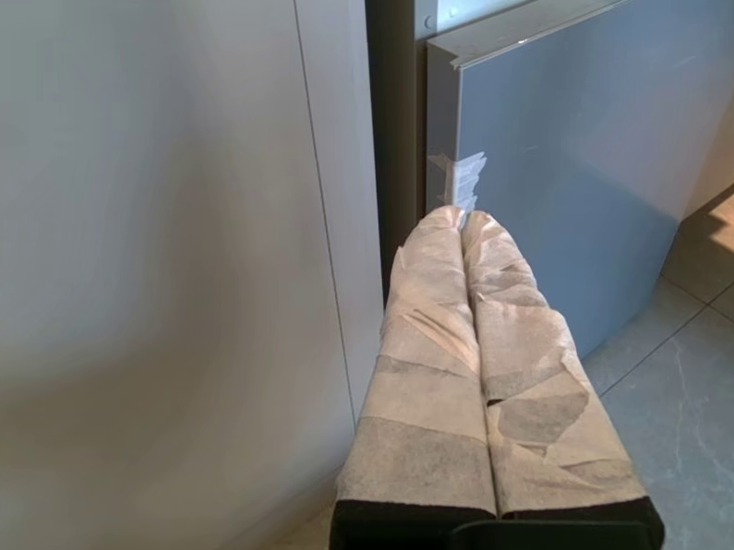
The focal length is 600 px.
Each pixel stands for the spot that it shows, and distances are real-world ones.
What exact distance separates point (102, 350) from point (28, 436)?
0.103 metres

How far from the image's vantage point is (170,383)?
641 mm

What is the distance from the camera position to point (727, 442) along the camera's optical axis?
42.92 inches

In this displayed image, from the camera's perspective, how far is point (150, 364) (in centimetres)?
60.6

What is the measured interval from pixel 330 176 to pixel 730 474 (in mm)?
931

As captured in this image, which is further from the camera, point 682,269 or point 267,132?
point 682,269

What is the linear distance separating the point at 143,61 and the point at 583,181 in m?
0.551

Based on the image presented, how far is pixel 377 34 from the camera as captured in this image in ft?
1.878

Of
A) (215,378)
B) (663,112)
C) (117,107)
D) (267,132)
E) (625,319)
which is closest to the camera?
(117,107)

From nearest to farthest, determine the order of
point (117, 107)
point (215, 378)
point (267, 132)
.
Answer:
point (117, 107), point (267, 132), point (215, 378)

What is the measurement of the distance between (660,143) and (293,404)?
63.2cm

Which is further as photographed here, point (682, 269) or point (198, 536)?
point (682, 269)

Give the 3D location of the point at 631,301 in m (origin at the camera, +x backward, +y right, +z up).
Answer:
(-1.190, 0.526, -0.051)

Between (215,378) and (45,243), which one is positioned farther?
(215,378)

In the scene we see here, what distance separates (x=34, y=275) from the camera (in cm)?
47.8

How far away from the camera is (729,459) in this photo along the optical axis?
1.068 meters

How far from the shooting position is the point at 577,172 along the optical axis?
2.445 ft

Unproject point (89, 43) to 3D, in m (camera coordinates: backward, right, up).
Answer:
(-0.403, -0.181, 0.151)

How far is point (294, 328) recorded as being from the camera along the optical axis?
71.5 centimetres

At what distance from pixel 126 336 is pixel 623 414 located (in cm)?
93.0

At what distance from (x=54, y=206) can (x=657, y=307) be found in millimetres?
1220

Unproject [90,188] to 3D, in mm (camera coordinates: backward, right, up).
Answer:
(-464, -206, 65)

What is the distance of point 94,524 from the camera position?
69.8 centimetres
